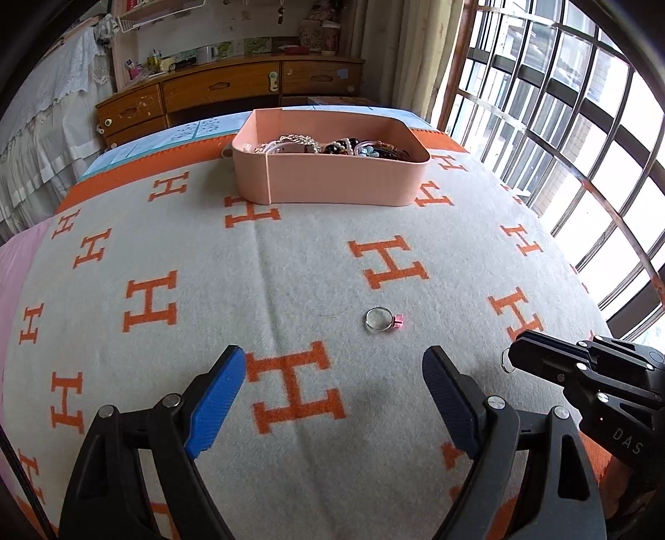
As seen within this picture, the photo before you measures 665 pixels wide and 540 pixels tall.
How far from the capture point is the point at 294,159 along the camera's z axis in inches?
6.91

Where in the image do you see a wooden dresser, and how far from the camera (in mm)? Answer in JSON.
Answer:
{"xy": [233, 91], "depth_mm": 752}

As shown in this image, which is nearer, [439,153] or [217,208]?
[217,208]

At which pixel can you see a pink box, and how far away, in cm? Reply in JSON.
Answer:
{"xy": [332, 175], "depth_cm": 19.0}

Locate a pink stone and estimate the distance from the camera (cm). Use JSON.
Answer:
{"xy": [383, 320], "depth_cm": 15.1}

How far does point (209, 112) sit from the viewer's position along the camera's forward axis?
81.1 cm

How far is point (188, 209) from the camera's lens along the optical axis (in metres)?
0.20

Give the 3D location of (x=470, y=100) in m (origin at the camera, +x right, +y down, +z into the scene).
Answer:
(0.478, -0.620, 0.613)

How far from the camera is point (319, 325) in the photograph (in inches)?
5.74

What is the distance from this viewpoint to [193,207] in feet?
0.66

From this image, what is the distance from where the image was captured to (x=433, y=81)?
0.50m

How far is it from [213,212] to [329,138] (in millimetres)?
172

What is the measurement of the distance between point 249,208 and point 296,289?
0.09 m

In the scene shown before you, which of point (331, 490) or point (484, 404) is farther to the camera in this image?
point (331, 490)

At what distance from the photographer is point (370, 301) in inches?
6.24

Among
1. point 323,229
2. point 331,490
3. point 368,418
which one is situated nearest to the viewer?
point 331,490

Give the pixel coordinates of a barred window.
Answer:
(560, 124)

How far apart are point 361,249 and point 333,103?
0.80 metres

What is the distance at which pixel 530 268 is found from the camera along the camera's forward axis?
0.19 metres

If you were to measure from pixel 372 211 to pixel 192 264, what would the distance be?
15.0 cm

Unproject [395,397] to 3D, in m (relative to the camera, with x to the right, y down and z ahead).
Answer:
(0.034, 0.062, 0.124)
